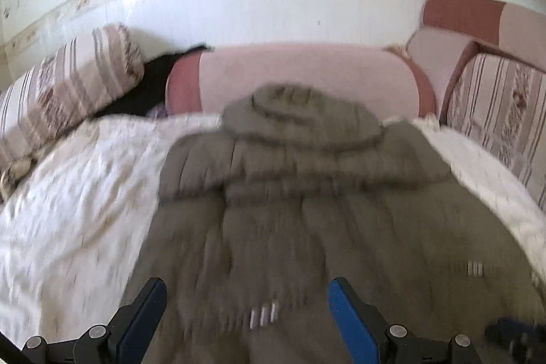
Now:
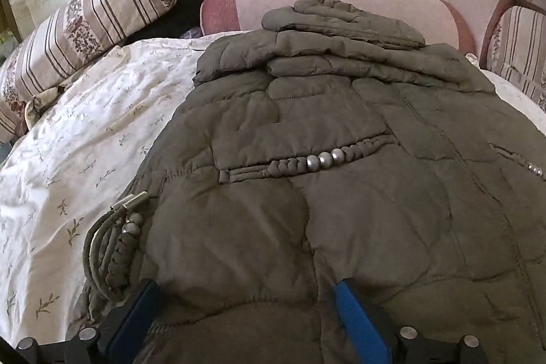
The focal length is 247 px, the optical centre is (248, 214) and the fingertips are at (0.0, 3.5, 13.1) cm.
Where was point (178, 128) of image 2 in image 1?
[146, 273]
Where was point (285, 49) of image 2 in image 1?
[239, 175]
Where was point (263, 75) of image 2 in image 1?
[220, 200]
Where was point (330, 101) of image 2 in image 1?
[276, 244]
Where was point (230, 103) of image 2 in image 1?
[189, 249]
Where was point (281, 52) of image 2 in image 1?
[236, 177]
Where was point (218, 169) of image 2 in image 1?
[182, 327]
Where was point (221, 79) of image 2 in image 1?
[182, 202]
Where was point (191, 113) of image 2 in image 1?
[156, 257]
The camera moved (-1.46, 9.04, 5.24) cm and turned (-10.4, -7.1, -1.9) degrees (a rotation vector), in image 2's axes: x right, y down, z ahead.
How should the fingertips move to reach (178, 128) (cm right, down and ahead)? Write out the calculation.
In image 1: (146, 273)
Lens distortion: too large to triangulate
Estimated depth ≈ 19.8 cm
Right of the camera ≈ -6.1 cm
Down from the camera ≈ -7.4 cm
Offset = (right, down, depth) - fingertips = (-6.1, -7.4, 19.8) - (0.0, 3.5, 13.1) = (-6.1, -10.9, 6.7) cm
Would closing now pinch that exact spot? no
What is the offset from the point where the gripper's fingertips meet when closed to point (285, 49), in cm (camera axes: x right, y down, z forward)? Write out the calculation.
In image 1: (239, 175)
Lens distortion: too large to triangulate
Estimated depth ≈ 24.6 cm
Right of the camera ≈ 4.4 cm
Down from the camera ≈ -19.7 cm
Offset = (right, down, depth) - fingertips = (4.4, -19.7, 24.6) - (0.0, 3.5, 13.1) = (4.4, -23.2, 11.5) cm
Would closing now pinch that exact spot? no
